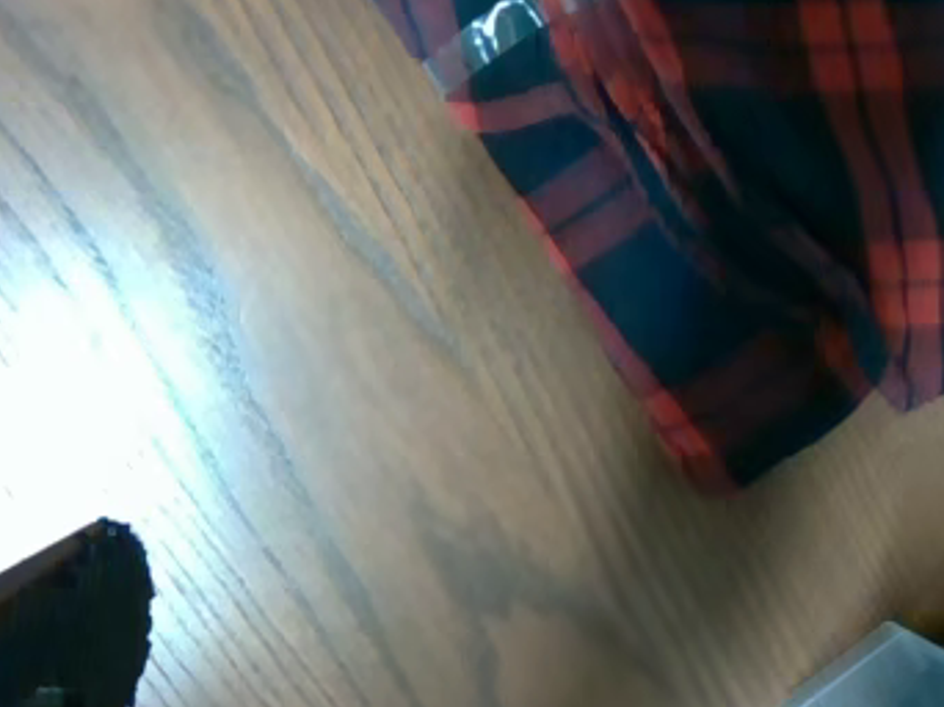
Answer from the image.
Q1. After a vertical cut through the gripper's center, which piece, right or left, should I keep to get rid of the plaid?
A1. left

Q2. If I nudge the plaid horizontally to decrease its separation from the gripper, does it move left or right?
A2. left

